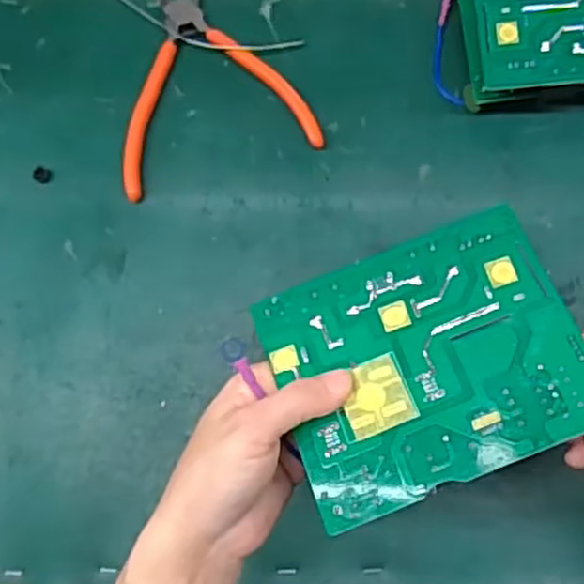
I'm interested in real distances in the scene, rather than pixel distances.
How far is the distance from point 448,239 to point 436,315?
3.9 centimetres

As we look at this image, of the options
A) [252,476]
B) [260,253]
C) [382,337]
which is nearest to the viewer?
[252,476]

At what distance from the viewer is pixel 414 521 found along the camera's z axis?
0.421m

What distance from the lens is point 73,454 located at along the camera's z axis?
44.9 cm

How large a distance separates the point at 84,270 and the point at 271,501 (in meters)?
0.221

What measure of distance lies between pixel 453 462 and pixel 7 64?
0.393 metres

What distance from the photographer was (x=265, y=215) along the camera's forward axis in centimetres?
47.0

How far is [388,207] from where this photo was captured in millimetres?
460

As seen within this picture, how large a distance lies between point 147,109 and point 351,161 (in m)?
0.136

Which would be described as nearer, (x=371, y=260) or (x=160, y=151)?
(x=371, y=260)

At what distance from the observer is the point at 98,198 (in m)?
0.481

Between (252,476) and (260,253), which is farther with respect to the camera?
(260,253)

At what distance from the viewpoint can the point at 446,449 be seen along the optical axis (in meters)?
0.293

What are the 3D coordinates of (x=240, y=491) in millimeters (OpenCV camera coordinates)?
(-20, 82, 292)

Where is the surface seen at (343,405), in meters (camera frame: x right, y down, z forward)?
(0.023, 0.049, 0.309)

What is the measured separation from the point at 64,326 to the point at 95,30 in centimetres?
19.6

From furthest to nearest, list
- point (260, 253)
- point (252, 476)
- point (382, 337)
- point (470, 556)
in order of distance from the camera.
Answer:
point (260, 253) > point (470, 556) > point (382, 337) > point (252, 476)

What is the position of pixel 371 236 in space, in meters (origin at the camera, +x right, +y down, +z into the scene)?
(0.052, -0.035, 0.458)

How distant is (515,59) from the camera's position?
414 millimetres

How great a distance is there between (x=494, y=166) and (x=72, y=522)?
343mm

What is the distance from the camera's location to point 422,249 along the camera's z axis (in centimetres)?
33.8

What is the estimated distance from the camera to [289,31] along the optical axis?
486 millimetres
